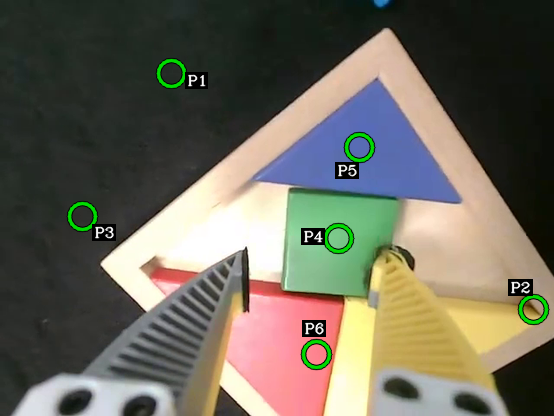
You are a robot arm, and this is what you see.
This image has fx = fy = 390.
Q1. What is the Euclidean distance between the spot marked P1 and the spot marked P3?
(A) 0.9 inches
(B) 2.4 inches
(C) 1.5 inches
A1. B

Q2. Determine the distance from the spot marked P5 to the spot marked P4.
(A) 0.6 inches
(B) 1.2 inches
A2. B

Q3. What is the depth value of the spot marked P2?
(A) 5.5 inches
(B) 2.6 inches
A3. A

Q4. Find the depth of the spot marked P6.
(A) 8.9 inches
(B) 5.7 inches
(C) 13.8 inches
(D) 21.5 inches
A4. B

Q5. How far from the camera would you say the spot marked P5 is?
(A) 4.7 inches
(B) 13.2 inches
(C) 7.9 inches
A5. A

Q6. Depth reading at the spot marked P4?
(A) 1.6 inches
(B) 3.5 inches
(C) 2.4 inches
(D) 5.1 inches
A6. D

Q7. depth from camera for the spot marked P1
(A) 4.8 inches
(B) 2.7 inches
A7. A

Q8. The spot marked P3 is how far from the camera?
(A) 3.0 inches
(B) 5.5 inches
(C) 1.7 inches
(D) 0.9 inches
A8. B

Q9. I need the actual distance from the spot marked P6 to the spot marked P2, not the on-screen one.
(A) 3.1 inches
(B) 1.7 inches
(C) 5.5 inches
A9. A

